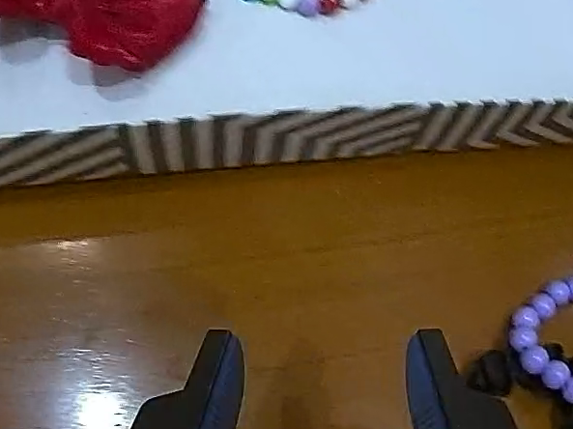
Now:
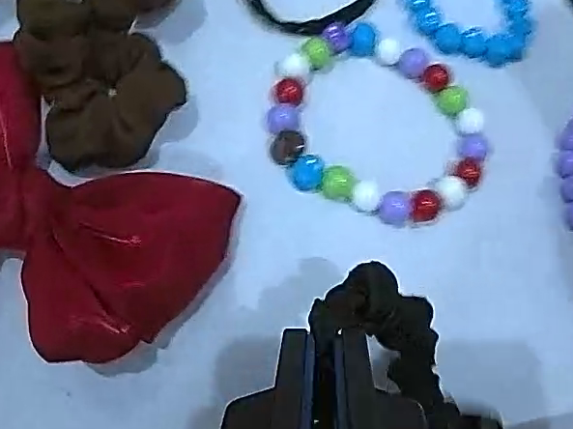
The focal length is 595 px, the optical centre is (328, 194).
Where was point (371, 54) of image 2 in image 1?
out of view
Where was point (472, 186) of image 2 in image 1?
out of view
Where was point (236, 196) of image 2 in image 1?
out of view
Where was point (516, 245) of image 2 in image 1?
[401, 31]
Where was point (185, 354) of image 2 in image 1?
[167, 87]
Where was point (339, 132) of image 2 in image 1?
out of view
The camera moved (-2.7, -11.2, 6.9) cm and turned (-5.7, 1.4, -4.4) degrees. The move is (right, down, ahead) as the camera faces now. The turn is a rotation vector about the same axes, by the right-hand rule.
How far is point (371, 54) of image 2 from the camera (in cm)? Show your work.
Match in image 1: out of view, so can't triangulate
Depth ≈ 19.3 cm
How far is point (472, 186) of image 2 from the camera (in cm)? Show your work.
Match in image 1: out of view, so can't triangulate
Depth ≈ 18.1 cm
